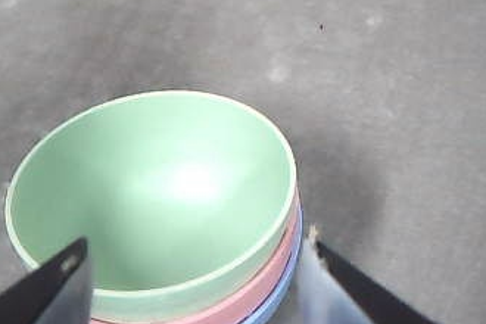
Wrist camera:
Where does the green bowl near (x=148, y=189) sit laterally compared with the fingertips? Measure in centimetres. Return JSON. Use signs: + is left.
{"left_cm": 3.1}

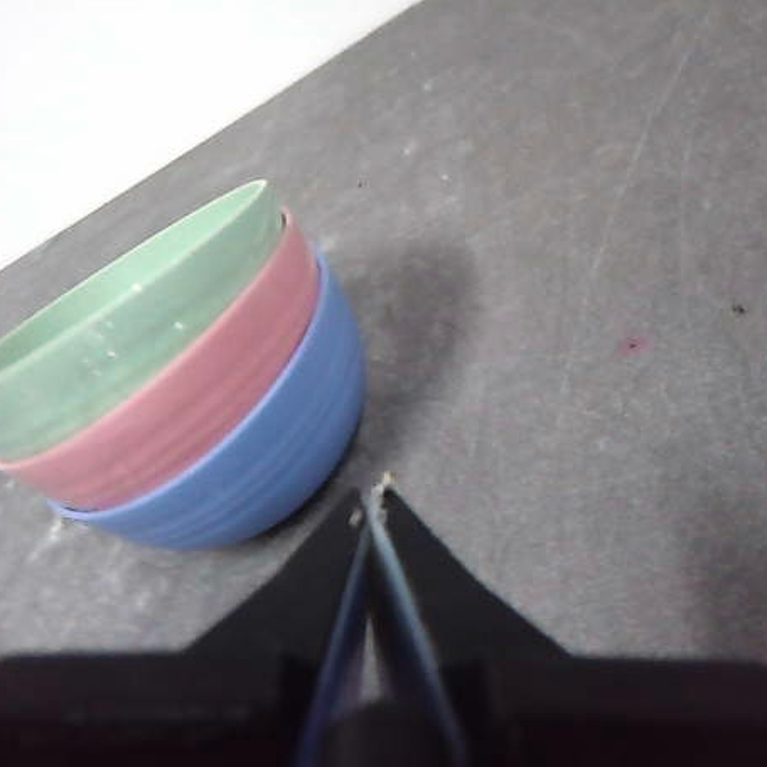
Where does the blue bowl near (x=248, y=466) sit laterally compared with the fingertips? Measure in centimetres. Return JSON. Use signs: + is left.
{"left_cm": 4.2}

